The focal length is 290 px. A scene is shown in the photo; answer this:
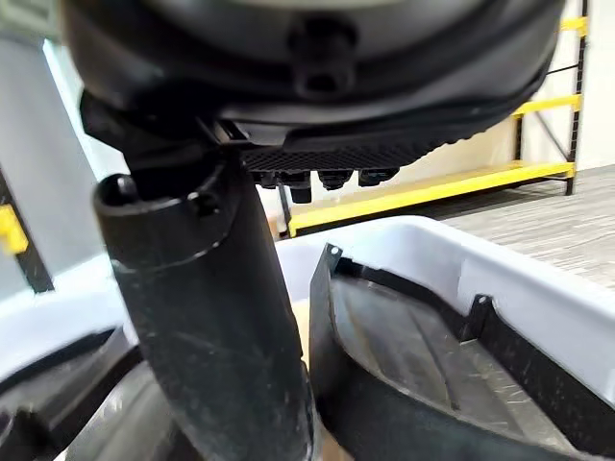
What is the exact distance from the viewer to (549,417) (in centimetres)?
13.2

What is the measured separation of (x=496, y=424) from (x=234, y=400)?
0.14 meters

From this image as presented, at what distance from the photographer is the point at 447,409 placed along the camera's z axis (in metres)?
0.07

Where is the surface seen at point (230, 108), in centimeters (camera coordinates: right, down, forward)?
(-1.4, -2.4, 5.3)

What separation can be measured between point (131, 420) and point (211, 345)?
5.28 inches

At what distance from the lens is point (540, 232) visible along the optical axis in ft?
3.63

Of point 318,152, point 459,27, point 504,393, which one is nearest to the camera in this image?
point 459,27

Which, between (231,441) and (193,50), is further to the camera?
(231,441)

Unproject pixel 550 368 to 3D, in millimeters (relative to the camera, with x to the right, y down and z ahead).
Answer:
(114, 61, 136)

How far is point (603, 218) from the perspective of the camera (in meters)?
1.12

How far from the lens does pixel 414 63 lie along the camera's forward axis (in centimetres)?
4.7

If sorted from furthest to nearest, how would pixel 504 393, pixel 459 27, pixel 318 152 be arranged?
pixel 504 393
pixel 318 152
pixel 459 27

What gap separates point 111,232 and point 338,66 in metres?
0.05

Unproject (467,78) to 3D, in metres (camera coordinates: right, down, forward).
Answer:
(0.028, -0.028, 0.050)

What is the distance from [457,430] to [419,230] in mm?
229

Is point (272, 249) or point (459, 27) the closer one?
point (459, 27)

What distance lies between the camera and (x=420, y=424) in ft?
0.24

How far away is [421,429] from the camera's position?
0.07 metres

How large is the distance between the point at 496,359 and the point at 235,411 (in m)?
0.16

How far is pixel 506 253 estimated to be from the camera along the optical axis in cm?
18.3

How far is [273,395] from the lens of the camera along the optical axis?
0.228 feet

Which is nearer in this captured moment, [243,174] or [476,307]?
[243,174]

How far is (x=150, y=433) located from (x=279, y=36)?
175 millimetres
